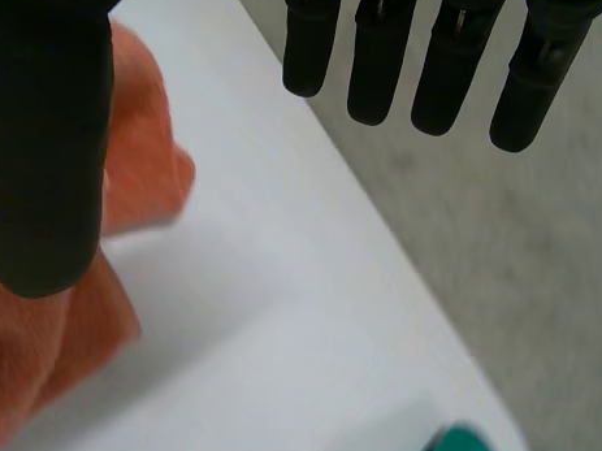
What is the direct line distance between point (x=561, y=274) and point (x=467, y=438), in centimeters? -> 25.9 centimeters
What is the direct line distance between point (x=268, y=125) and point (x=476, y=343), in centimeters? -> 41.3 centimeters
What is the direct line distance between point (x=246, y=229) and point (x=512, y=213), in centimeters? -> 36.6 centimeters
